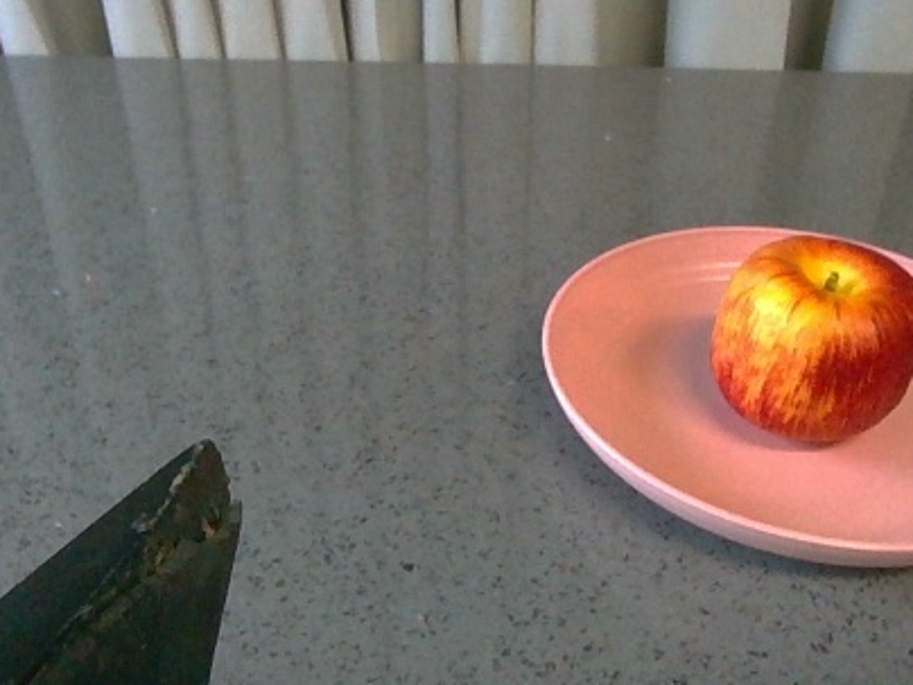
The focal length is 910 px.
### Lateral shift needed to align the end effector with the apple in inches? No need to be exact.
right 4 inches

### Does the plate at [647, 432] lie on the left-hand or right-hand side of the gripper?
right

### how far do the fingers have to go forward to get to the plate
Report lengths in inches. No need to be exact.
~7 inches

